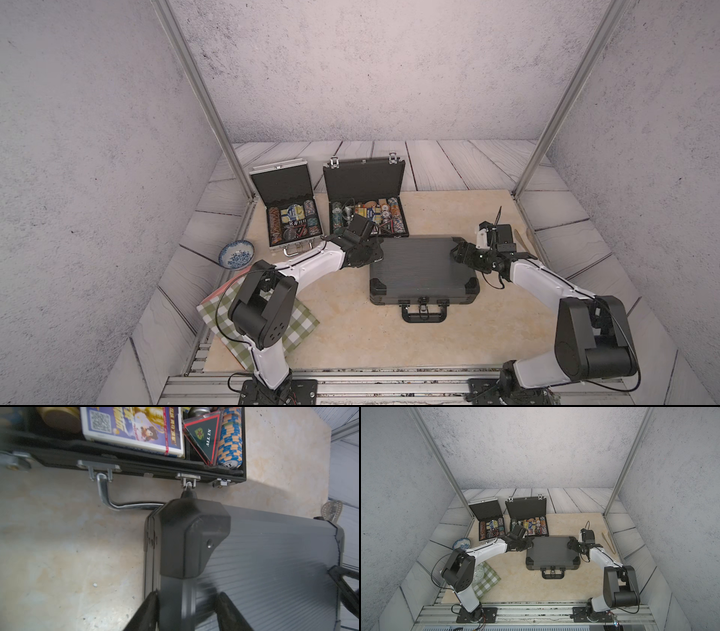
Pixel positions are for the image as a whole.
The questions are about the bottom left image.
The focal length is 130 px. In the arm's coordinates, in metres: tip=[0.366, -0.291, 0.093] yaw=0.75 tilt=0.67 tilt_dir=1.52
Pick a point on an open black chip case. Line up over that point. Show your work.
Open black chip case: at (136, 465)
Going straight down, the gripper lands at: (181, 592)
Offset right in the image: about -0.023 m
Offset up in the image: about 0.104 m
Image right, in the arm's axes = (cos(yaw), sin(yaw)) = (cos(0.75), sin(0.75)) = (0.732, 0.682)
Image up, in the arm's axes = (-sin(yaw), cos(yaw)) = (-0.682, 0.732)
Move = offset right * image right + offset up * image up = -0.023 * (0.732, 0.682) + 0.104 * (-0.682, 0.732) = (-0.088, 0.060) m
Target = tip + move = (0.366, -0.291) + (-0.088, 0.060) = (0.278, -0.231) m
Distance to move = sqrt((-0.088)^2 + 0.060^2) = 0.107 m
Lined up before moving (within 0.02 m)? 0.107 >= 0.02, so no
